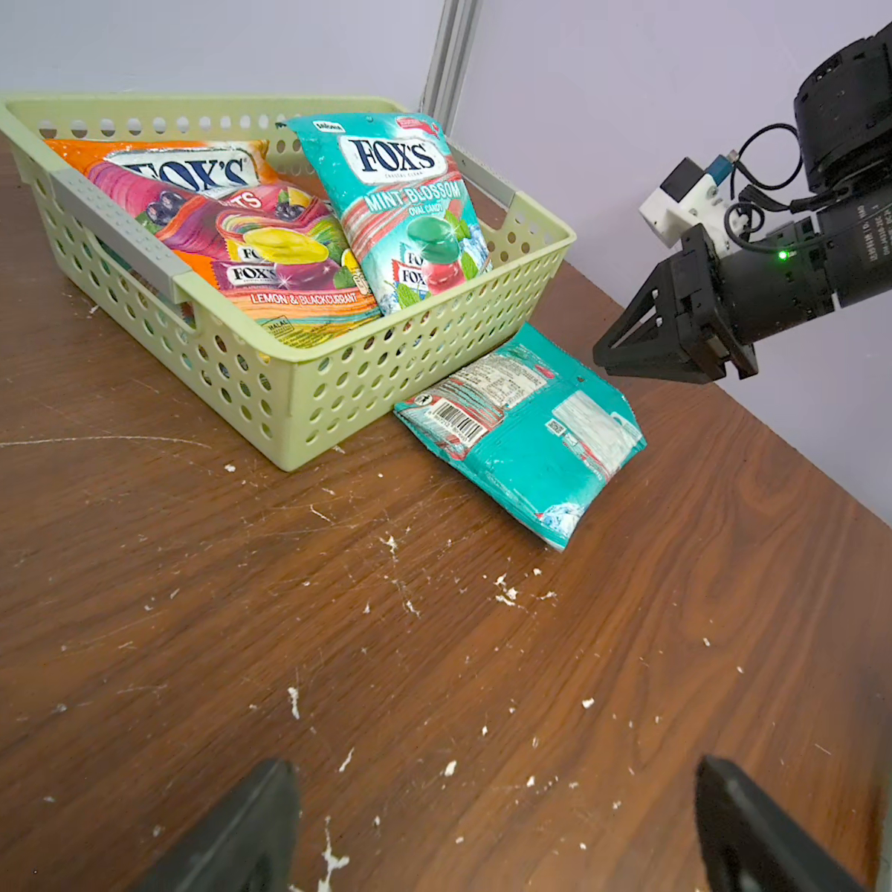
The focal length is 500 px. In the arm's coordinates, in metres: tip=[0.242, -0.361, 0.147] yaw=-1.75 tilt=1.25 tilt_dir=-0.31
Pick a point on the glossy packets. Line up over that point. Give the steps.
Glossy packets: at (409, 200)
Going straight down, the gripper lands at: (369, 877)
Gap right in the image ≈ -0.043 m, ignoring height (the point only appears right of the landing spot because of the viewpoint)
Gap up in the image ≈ 0.359 m
Image right, in the arm's axes = (cos(yaw), sin(yaw)) = (cos(-1.75), sin(-1.75)) = (-0.178, -0.984)
Image up, in the arm's axes = (-sin(yaw), cos(yaw)) = (0.984, -0.178)
Move = gap right · image right + gap up · image up = -0.043 · (-0.178, -0.984) + 0.359 · (0.984, -0.178) = (0.361, -0.022) m
Target = tip + move = (0.242, -0.361) + (0.361, -0.022) = (0.603, -0.383) m
Length of the move = √(0.361² + (-0.022)²) = 0.362 m
Lined up before moving (within 0.02 m)? 0.362 ≥ 0.02, so no
